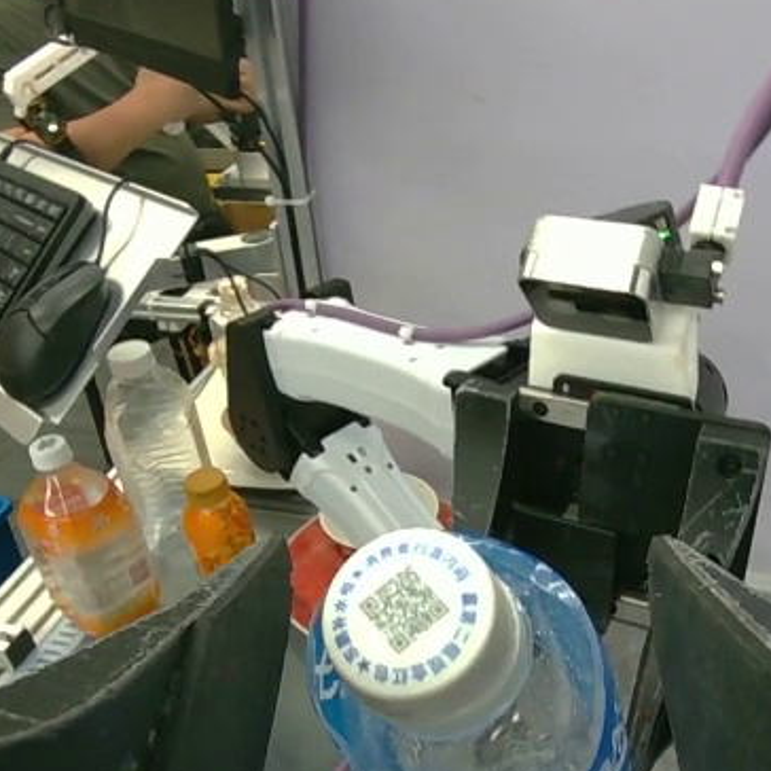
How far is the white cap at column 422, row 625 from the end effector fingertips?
The white cap at column 422, row 625 is 23 mm away.
